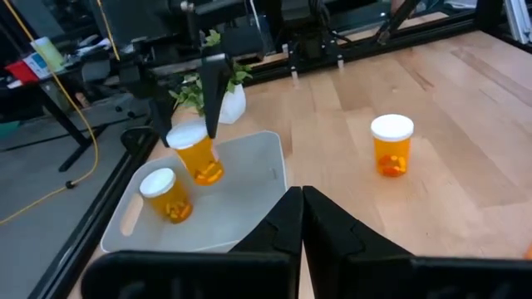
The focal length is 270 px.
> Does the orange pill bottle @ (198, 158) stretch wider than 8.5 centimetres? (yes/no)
no
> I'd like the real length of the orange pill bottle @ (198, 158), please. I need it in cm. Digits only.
7.6
